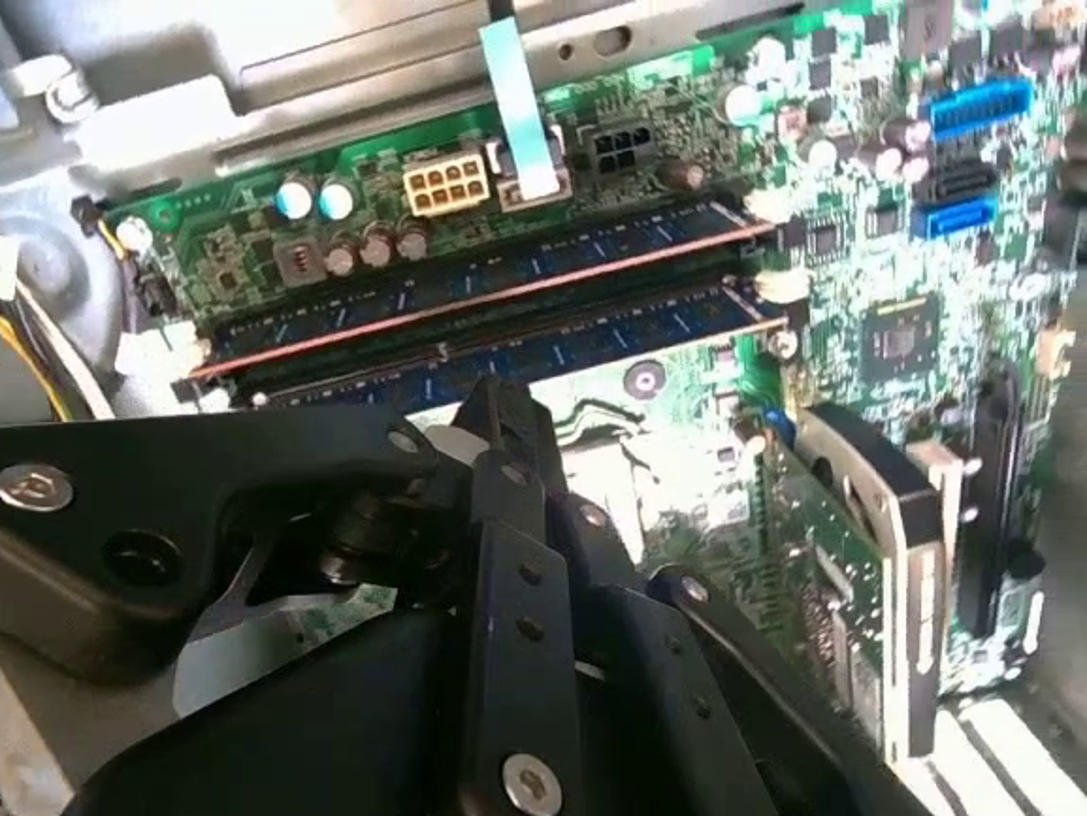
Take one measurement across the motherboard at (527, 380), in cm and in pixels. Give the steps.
Actual span ~ 24.0 cm
Opposite edges: (191, 380), (1059, 380)
Apparent span = 1059 - 191 = 868 px
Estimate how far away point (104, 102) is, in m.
0.182
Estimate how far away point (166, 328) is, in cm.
19.8
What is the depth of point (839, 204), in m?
0.189
